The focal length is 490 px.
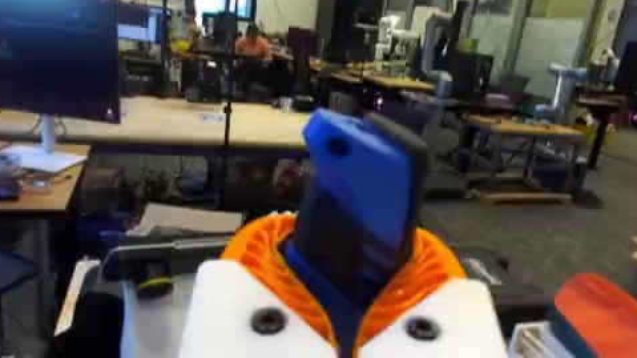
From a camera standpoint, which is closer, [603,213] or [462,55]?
[603,213]

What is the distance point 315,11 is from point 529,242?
3457 mm

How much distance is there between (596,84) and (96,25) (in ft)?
18.399

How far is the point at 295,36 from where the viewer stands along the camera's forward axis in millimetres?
4013

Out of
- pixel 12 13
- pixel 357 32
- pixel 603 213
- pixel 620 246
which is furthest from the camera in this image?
pixel 357 32

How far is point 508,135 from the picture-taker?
12.790ft

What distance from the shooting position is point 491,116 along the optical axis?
4342 millimetres

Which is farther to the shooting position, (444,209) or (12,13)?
(444,209)

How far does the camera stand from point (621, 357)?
58.0 centimetres

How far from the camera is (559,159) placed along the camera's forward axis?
14.031ft

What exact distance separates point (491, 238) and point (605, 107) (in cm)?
268.7

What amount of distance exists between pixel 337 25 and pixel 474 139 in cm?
175.0

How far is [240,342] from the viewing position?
110mm

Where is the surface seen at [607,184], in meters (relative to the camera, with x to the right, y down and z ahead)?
(2.838, 0.052, 4.674)

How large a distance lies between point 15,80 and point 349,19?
388.7cm

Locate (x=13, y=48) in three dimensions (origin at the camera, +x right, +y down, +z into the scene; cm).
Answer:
(-83.5, -35.8, 137.1)

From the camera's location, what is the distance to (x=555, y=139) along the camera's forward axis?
13.177 feet

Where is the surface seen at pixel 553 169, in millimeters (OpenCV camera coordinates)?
(2097, -83, 4256)

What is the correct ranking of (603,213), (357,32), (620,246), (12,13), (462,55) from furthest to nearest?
(357,32) → (462,55) → (603,213) → (620,246) → (12,13)

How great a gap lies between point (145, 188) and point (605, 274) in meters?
2.592

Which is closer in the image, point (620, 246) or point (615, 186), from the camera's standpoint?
point (620, 246)

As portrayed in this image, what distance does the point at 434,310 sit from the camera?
121mm

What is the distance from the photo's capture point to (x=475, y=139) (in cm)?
441.5
